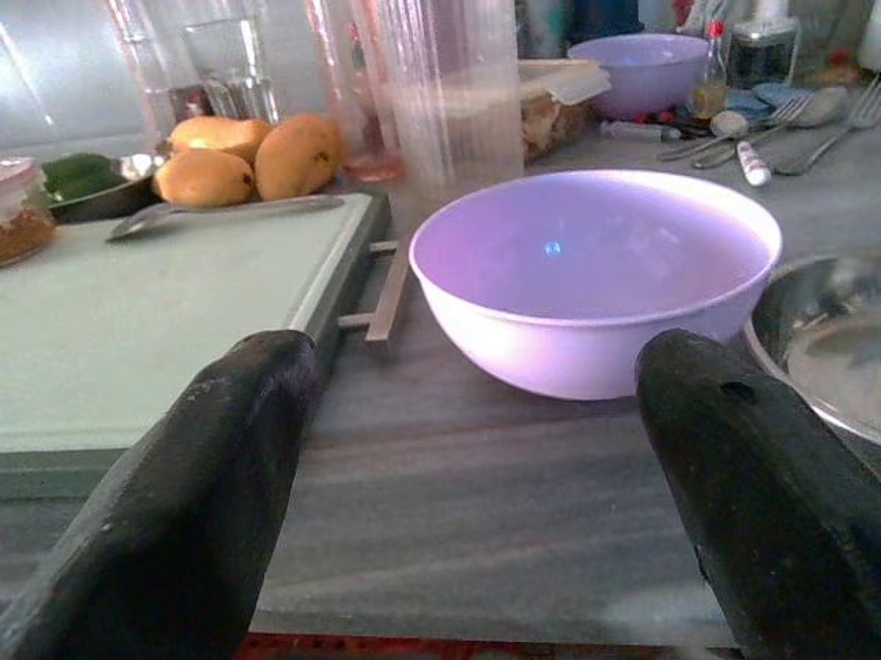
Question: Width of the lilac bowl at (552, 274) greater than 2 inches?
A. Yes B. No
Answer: A. Yes

